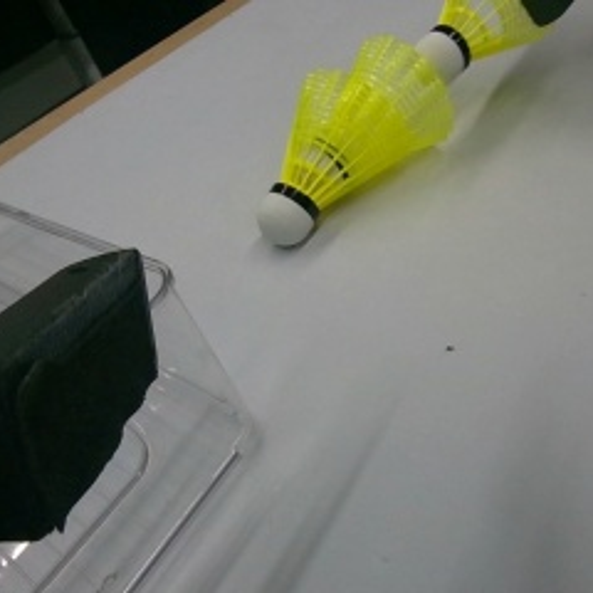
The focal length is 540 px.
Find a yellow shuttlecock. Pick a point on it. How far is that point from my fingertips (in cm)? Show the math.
Where the fingertips would meet: at (404, 327), depth ≈ 11.2 cm
Yellow shuttlecock: at (376, 112), depth ≈ 25.7 cm
Ahead = object depth - fingertip depth = 25.7 - 11.2 = 14.5 cm
Right of the fingertips ≈ 0.1 cm
Down from the fingertips ≈ -9.5 cm
Total distance = sqrt(ahead^2 + right^2 + down^2) = sqrt(14.5^2 + 0.1^2 + (-9.5)^2) = 17.3 cm
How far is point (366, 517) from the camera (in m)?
0.162
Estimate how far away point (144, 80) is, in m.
0.478
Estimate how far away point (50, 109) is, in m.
1.602
